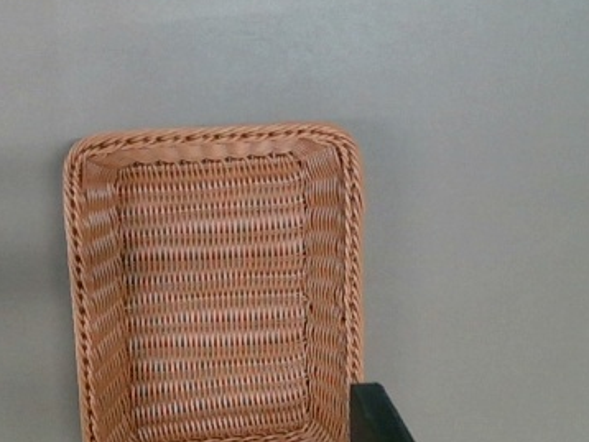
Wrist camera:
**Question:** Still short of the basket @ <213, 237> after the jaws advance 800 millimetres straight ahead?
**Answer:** no

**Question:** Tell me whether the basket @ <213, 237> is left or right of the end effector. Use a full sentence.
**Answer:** The lateral correction needed for the basket @ <213, 237> is to the right.

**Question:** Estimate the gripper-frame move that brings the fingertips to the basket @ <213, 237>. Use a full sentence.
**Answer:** Move the gripper 22 millimetres to the right, 53 millimetres down and 408 millimetres forward.

